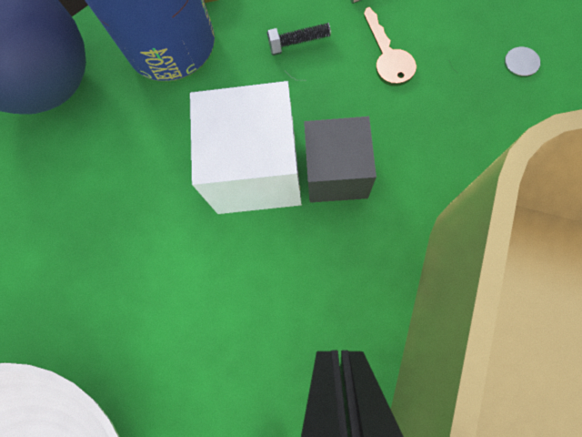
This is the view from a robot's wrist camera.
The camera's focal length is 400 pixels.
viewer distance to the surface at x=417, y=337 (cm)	16.5
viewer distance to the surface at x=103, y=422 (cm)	15.6
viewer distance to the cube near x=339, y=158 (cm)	17.9
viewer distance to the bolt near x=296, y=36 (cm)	22.3
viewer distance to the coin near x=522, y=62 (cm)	21.7
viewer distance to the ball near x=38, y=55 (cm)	18.5
